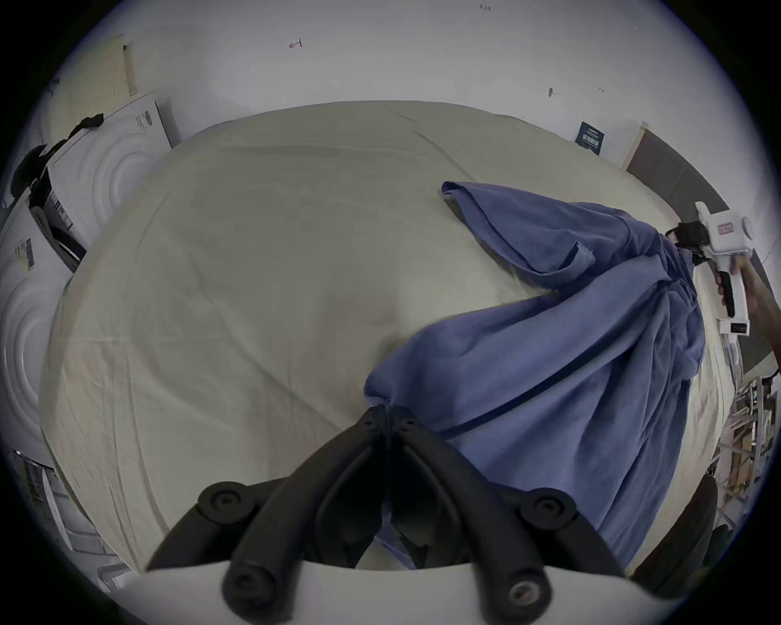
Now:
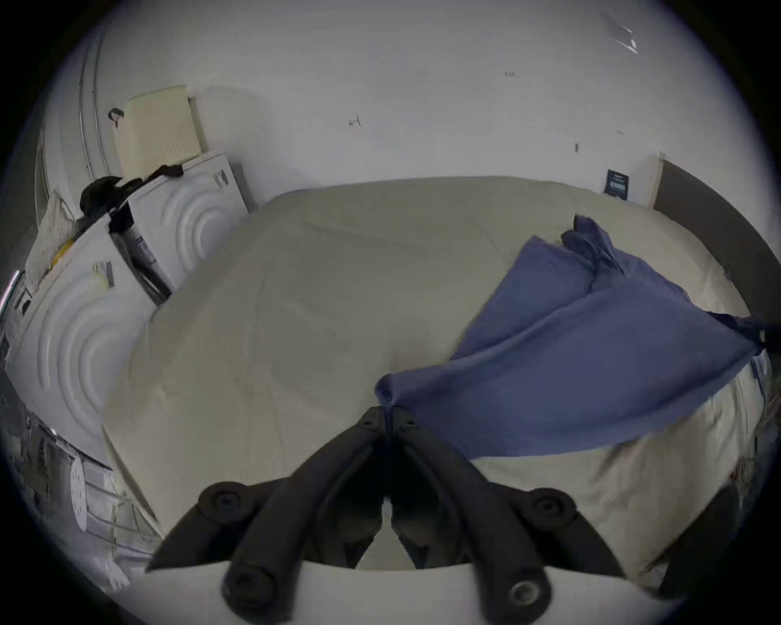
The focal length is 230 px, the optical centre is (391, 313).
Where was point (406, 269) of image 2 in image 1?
[311, 173]
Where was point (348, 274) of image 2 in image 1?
[238, 188]
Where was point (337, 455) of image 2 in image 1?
on the gripper
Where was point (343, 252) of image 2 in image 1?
[242, 166]
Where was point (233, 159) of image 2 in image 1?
[161, 98]
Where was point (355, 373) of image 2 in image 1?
[209, 318]
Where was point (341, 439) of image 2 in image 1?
on the gripper
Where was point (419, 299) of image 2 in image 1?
[318, 205]
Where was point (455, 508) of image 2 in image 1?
on the gripper
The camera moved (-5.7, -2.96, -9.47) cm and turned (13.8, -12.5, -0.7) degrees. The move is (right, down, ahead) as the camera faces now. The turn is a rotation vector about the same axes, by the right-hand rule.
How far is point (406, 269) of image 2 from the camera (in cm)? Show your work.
Match in image 1: (311, 173)
Lens distortion: too large to triangulate
Depth ~ 35.2 cm
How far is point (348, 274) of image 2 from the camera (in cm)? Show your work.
Match in image 1: (238, 188)
Lens distortion: too large to triangulate
Depth ~ 36.3 cm
